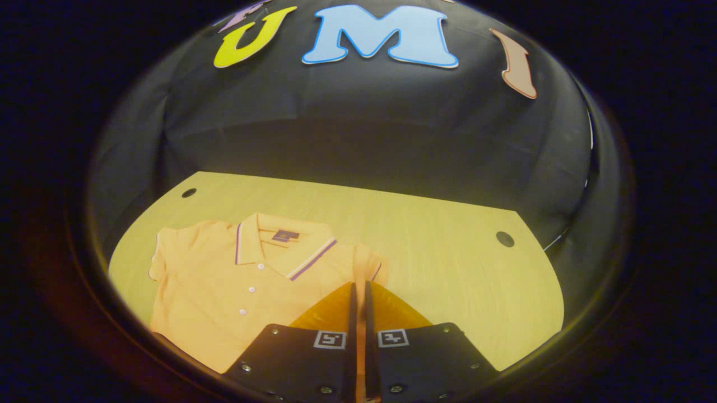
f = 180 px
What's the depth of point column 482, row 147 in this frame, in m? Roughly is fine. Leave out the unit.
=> 0.32
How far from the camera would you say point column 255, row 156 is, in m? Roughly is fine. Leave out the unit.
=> 0.40
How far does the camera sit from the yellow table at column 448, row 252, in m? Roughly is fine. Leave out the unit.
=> 0.26
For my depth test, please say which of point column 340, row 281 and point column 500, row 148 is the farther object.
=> point column 500, row 148
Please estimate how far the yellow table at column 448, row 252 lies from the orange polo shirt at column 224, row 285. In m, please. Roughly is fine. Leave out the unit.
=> 0.35
